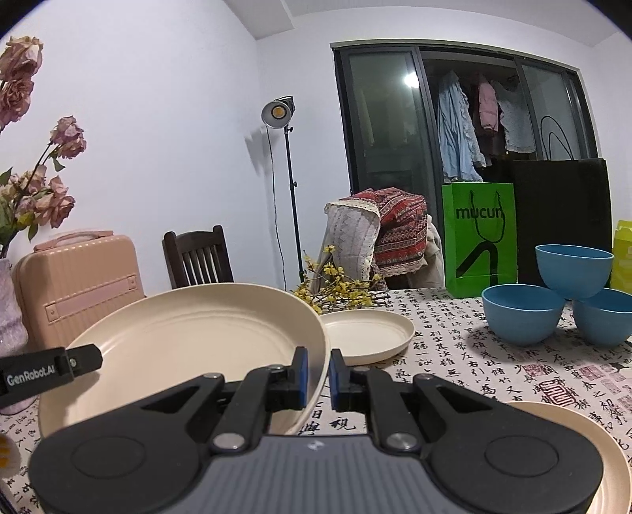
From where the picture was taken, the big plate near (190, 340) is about 0.199 m away.
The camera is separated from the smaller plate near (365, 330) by 0.520 m.
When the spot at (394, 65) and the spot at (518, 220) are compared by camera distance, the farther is the spot at (394, 65).
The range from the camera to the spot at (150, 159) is 0.884 m.
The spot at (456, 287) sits 0.653 m from the camera.
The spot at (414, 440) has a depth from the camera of 0.055 m.
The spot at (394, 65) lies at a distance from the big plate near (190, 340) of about 2.514 m.
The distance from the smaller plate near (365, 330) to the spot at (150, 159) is 0.957 m.
